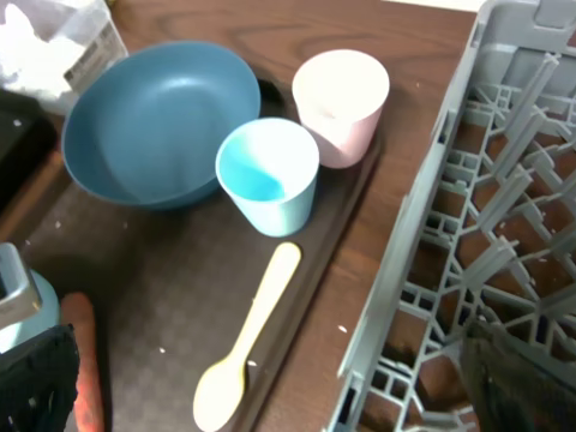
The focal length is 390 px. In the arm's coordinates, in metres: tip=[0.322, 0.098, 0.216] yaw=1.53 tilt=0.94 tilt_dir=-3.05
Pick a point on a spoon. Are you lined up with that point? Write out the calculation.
Spoon: at (221, 383)
Going straight down, the gripper lands at: (312, 405)
Error right in the picture ~ -0.069 m
Error up in the picture ~ 0.014 m
Picture right, in the arm's axes = (cos(yaw), sin(yaw)) = (cos(1.53), sin(1.53)) = (0.041, 0.999)
Picture up, in the arm's axes = (-sin(yaw), cos(yaw)) = (-0.999, 0.041)
Move = error right * picture right + error up * picture up = -0.069 * (0.041, 0.999) + 0.014 * (-0.999, 0.041) = (-0.017, -0.068) m
New position = tip + move = (0.322, 0.098) + (-0.017, -0.068) = (0.305, 0.030) m
Distance to move = sqrt((-0.017)**2 + (-0.068)**2) = 0.070 m
Lined up (within 0.02 m)? 0.070 >= 0.02, so no
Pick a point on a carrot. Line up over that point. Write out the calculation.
Carrot: at (77, 305)
Going straight down, the gripper lands at: (312, 405)
Error right in the picture ~ -0.193 m
Error up in the picture ~ 0.074 m
Picture right, in the arm's axes = (cos(yaw), sin(yaw)) = (cos(1.53), sin(1.53)) = (0.041, 0.999)
Picture up, in the arm's axes = (-sin(yaw), cos(yaw)) = (-0.999, 0.041)
Move = error right * picture right + error up * picture up = -0.193 * (0.041, 0.999) + 0.074 * (-0.999, 0.041) = (-0.082, -0.190) m
New position = tip + move = (0.322, 0.098) + (-0.082, -0.190) = (0.240, -0.092) m
Distance to move = sqrt((-0.082)**2 + (-0.190)**2) = 0.207 m
Lined up already (within 0.02 m)? 0.207 >= 0.02, so no
